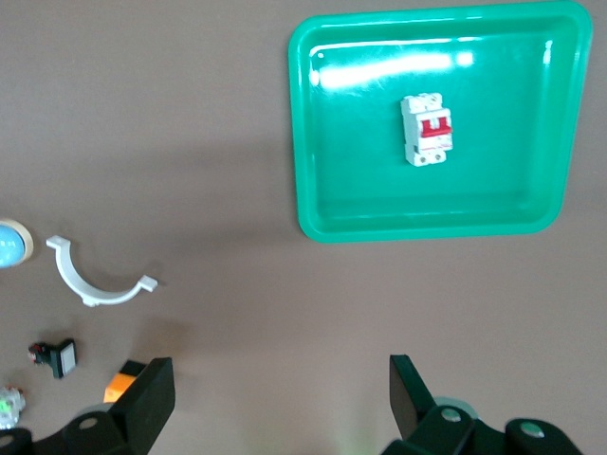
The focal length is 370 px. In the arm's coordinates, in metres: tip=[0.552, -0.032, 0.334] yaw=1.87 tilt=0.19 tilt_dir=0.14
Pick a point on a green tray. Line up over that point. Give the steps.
Green tray: at (505, 63)
Spot straight below the gripper: (302, 200)
Gap right in the image ≈ 0.240 m
Gap up in the image ≈ 0.160 m
Image right, in the arm's axes = (cos(yaw), sin(yaw)) = (cos(1.87), sin(1.87)) = (-0.295, 0.956)
Image up, in the arm's axes = (-sin(yaw), cos(yaw)) = (-0.956, -0.295)
Move = gap right × image right + gap up × image up = 0.240 × (-0.295, 0.956) + 0.160 × (-0.956, -0.295) = (-0.224, 0.182) m
Goal = tip + move = (0.552, -0.032) + (-0.224, 0.182) = (0.328, 0.150) m
Length of the move = √((-0.224)² + 0.182²) = 0.289 m
Lined up to begin with (within 0.02 m)? 0.289 ≥ 0.02, so no
